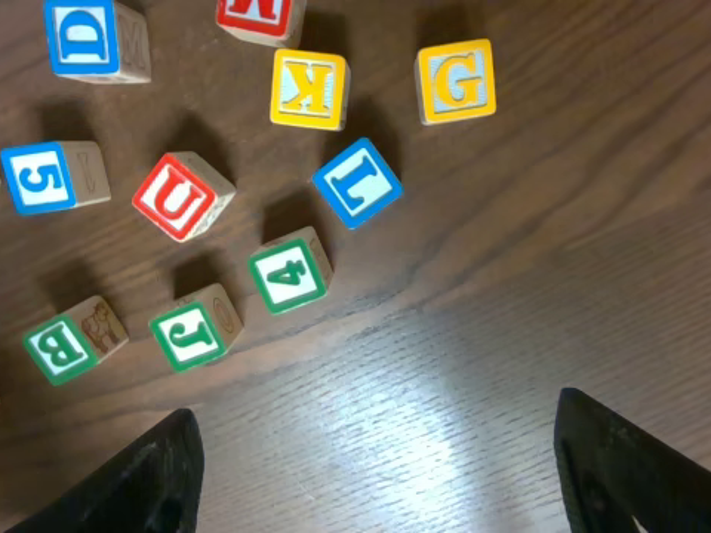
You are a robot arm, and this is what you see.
How wide is the yellow cube seen at (452, 65) where the fingers would close on it? Report lengths in inches. Digits only.
Answer:
1.3
